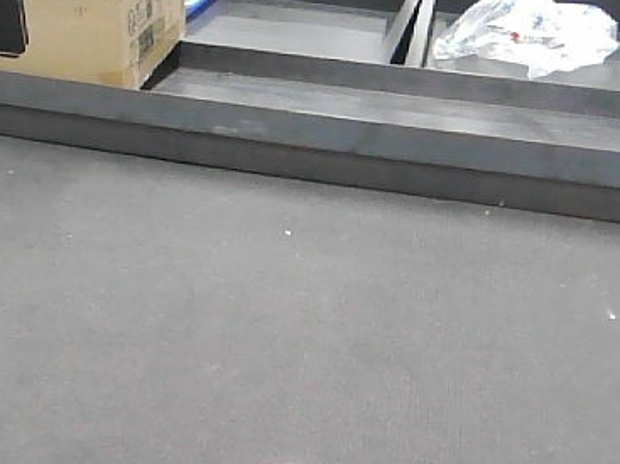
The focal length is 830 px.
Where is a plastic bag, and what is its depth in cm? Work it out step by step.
Pixel: (519, 26)
Edge pixels: (460, 17), (616, 48)
Size in the image = √((616 - 460)² + (48 - 17)²) = 159 px
True size ≈ 27.9 cm
Distance from the camera = focal length × true size / size in the image = 830 × 27.9 / 159 = 145.6 cm
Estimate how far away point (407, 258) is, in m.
0.79
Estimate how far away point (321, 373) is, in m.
0.64
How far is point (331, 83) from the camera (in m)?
1.10
